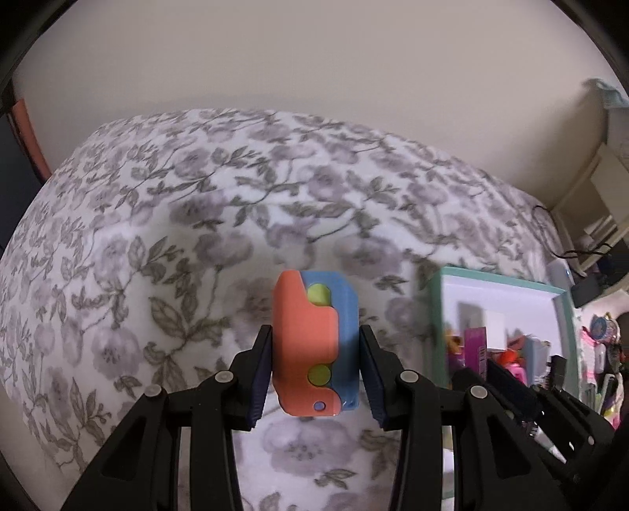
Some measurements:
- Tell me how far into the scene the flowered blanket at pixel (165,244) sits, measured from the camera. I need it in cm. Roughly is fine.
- 24 cm
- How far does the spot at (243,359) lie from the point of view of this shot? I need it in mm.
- 92 mm
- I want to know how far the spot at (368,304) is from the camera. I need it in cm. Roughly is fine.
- 23 cm
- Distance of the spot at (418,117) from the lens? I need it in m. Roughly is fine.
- 0.36 m
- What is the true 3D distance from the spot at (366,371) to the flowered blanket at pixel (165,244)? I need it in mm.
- 248 mm
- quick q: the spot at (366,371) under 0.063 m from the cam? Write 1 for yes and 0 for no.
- 0
